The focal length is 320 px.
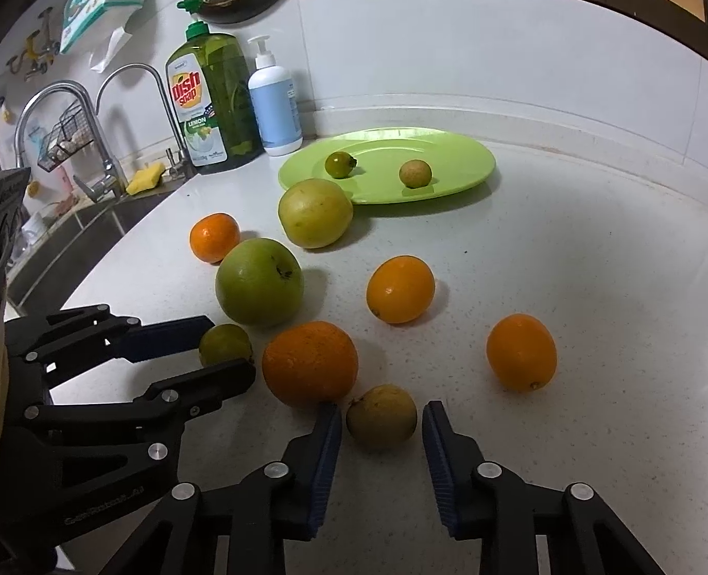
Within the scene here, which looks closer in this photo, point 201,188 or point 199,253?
point 199,253

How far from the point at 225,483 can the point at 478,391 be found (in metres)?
0.125

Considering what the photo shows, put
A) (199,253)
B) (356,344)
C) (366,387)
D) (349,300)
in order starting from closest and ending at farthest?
(366,387) < (356,344) < (349,300) < (199,253)

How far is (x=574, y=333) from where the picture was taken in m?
0.146

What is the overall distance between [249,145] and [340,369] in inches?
16.54

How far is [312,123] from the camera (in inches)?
17.99

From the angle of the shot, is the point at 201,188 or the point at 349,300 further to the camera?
the point at 201,188

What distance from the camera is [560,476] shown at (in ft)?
0.311

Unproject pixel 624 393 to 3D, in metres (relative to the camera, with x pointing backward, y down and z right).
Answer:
(-0.113, 0.050, 0.139)

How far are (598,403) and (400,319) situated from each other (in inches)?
4.40

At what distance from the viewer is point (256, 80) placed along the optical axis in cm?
35.0

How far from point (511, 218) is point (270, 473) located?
0.809ft

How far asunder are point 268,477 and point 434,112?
0.455 metres

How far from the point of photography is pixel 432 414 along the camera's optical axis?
10.0cm

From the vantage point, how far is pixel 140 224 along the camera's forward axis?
36.3 cm

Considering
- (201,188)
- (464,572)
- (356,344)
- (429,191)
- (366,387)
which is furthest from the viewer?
(201,188)

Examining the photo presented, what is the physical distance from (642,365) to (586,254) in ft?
0.332

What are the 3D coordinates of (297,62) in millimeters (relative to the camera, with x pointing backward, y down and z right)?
(-399, -354, -94)

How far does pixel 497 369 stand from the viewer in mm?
126

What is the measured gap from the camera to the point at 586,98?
0.290 m

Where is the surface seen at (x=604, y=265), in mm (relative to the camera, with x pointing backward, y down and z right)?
(-183, -23, 185)

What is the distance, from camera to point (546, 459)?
0.102 m

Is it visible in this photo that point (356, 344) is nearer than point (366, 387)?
No
